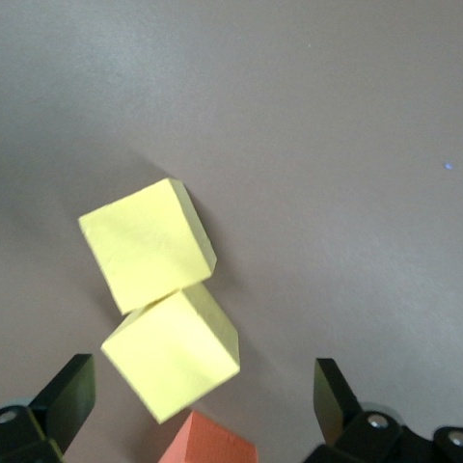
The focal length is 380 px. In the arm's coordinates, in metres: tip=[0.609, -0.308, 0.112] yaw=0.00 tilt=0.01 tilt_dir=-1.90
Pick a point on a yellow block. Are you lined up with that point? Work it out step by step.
Yellow block: at (173, 349)
Spot straight below the gripper: (211, 332)
Error right in the picture: about -0.022 m
Error up in the picture: about -0.010 m
Picture right, in the arm's axes = (cos(yaw), sin(yaw)) = (cos(0.00), sin(0.00)) = (1.000, 0.000)
Picture up, in the arm's axes = (-sin(yaw), cos(yaw)) = (0.000, 1.000)
Move = error right * picture right + error up * picture up = -0.022 * (1.000, 0.000) + (-0.010) * (0.000, 1.000) = (-0.022, -0.010) m
New position = tip + move = (0.609, -0.308) + (-0.022, -0.010) = (0.587, -0.318) m
Length of the move = sqrt((-0.022)^2 + (-0.010)^2) = 0.024 m
Lined up (within 0.02 m)? 0.024 >= 0.02, so no
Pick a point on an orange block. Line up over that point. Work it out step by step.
Orange block: at (201, 441)
Spot straight below the gripper: (211, 332)
Error right in the picture: about -0.011 m
Error up in the picture: about -0.094 m
Picture right, in the arm's axes = (cos(yaw), sin(yaw)) = (cos(0.00), sin(0.00)) = (1.000, 0.000)
Picture up, in the arm's axes = (-sin(yaw), cos(yaw)) = (0.000, 1.000)
Move = error right * picture right + error up * picture up = -0.011 * (1.000, 0.000) + (-0.094) * (0.000, 1.000) = (-0.011, -0.094) m
New position = tip + move = (0.609, -0.308) + (-0.011, -0.094) = (0.598, -0.402) m
Length of the move = sqrt((-0.011)^2 + (-0.094)^2) = 0.095 m
Lined up before moving (within 0.02 m)? 0.095 >= 0.02, so no
